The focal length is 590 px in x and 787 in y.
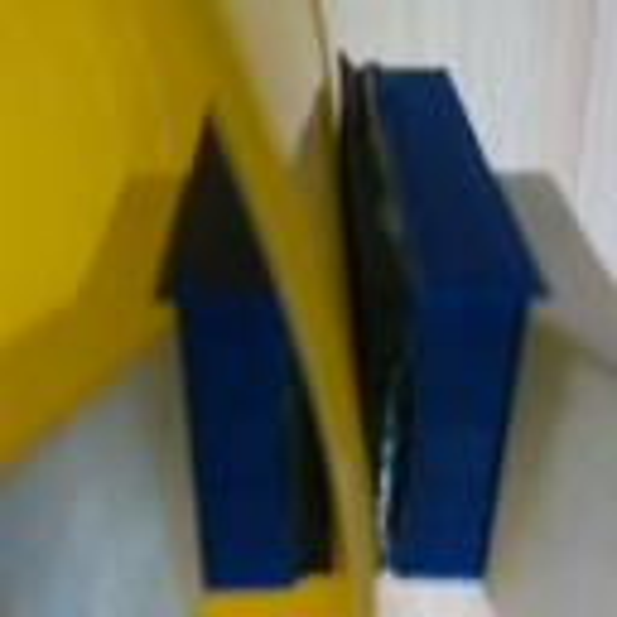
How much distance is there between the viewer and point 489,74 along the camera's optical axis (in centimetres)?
32.6

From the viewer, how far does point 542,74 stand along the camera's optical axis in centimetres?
32.4

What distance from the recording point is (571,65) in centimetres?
32.1

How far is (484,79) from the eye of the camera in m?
0.327

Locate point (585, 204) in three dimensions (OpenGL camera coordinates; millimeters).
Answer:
(160, 45, -349)

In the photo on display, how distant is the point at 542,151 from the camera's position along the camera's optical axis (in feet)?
1.114

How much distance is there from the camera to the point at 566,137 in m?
0.335

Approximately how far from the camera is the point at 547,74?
32.4 centimetres

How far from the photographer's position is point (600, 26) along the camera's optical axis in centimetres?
31.3

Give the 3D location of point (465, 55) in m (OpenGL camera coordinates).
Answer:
(0.083, 0.101, -0.321)

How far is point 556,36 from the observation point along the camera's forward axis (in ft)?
1.036

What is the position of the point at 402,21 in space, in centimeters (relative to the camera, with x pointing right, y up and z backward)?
(4.8, 11.1, -31.1)
